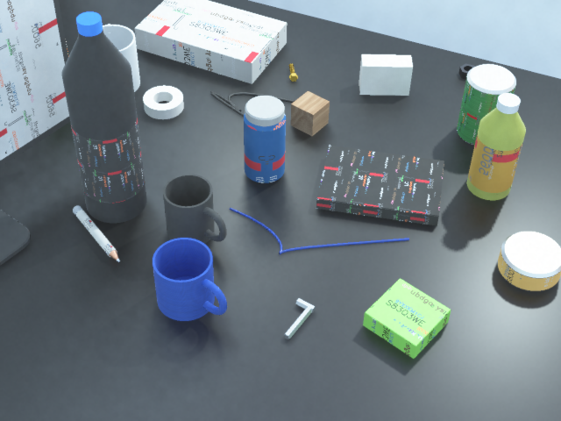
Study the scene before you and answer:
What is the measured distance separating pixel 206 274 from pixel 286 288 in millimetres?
131

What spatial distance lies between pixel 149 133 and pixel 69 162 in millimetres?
134

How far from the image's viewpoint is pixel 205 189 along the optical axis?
127.2 centimetres

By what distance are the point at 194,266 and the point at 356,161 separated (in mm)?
316

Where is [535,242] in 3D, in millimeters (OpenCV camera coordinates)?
(345, 43, 1245)

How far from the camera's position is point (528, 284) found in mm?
1216

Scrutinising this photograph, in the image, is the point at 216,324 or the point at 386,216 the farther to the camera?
the point at 386,216

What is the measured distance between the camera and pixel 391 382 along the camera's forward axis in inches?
44.14

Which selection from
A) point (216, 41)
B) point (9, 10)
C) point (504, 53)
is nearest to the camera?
point (9, 10)

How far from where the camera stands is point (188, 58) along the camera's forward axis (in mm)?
1569

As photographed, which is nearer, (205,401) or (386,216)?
(205,401)

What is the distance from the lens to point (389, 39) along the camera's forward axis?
1.645 m

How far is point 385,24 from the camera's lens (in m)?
1.882

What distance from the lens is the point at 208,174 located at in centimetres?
138.2

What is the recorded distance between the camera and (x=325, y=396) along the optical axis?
1.106 metres

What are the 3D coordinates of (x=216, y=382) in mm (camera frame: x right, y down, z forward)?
(-78, 210, 1117)

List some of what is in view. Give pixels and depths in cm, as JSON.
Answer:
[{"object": "book", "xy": [381, 185], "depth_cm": 134.3}, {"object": "mug", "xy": [195, 216], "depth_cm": 123.5}]

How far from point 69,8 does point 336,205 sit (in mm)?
705
